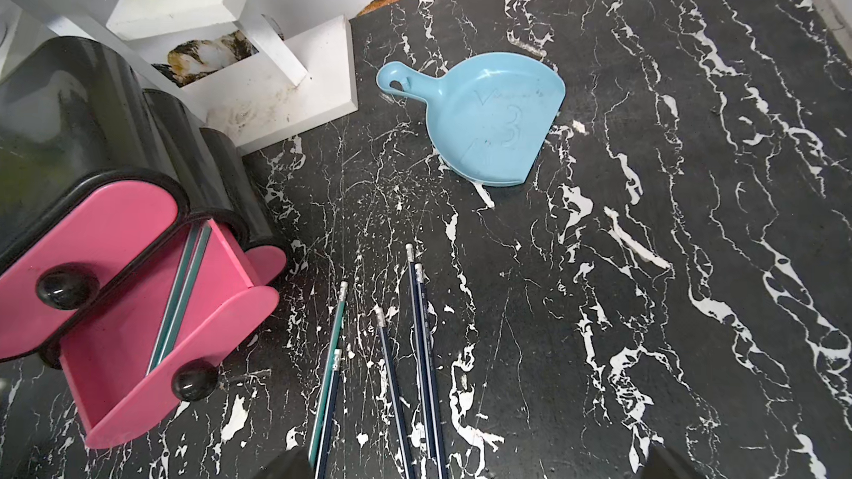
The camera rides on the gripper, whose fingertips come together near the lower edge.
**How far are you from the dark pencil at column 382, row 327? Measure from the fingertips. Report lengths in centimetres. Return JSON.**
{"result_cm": 26.7}

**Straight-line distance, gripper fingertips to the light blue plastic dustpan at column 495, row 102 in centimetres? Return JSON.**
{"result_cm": 36.9}

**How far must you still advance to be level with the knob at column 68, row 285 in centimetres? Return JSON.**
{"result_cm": 15.3}

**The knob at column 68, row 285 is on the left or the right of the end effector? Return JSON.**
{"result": "left"}

